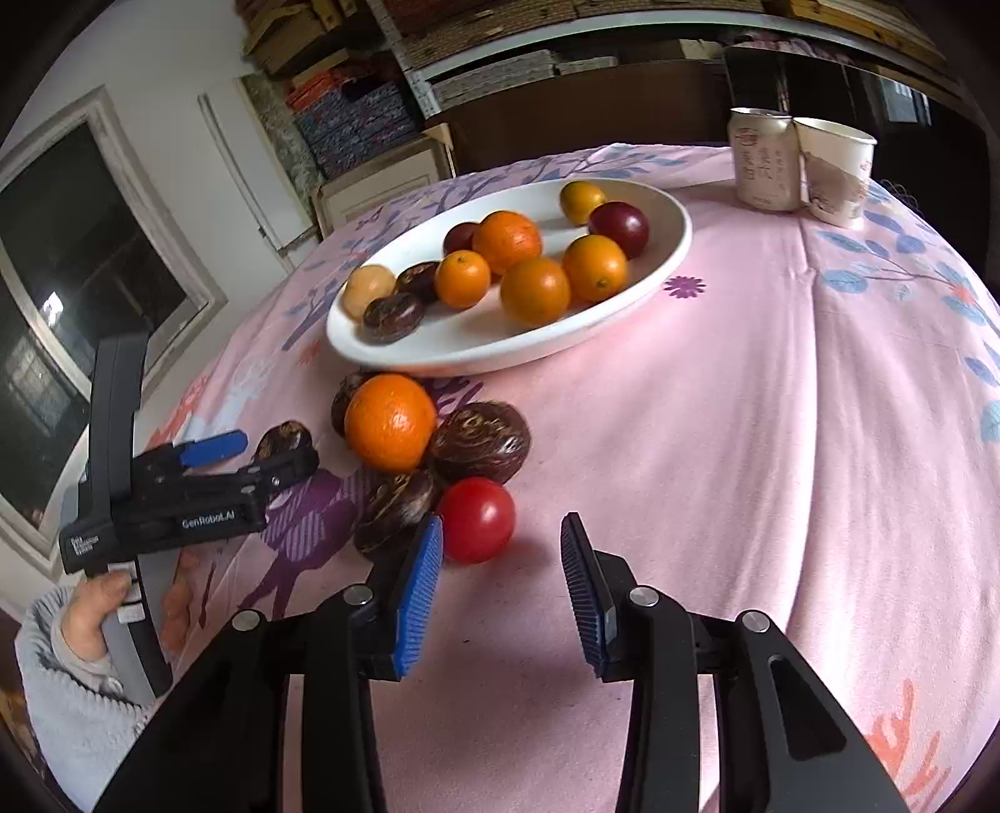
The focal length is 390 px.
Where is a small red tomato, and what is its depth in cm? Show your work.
Location: (477, 506)
Edge pixels: (469, 477), (485, 560)
Size in pixels = sqrt((485 - 469)^2 + (560 - 477)^2) = 85 px
Physical size ≈ 3.0 cm
Depth = focal length * physical size / size in pixels = 390 * 3.0 / 85 = 13.8 cm
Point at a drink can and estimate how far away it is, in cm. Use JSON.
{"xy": [762, 162], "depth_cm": 20.0}
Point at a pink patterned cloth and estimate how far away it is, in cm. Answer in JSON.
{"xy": [782, 438], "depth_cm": 12.2}
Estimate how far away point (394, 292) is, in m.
0.255
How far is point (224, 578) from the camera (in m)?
0.175
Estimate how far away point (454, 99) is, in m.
0.897
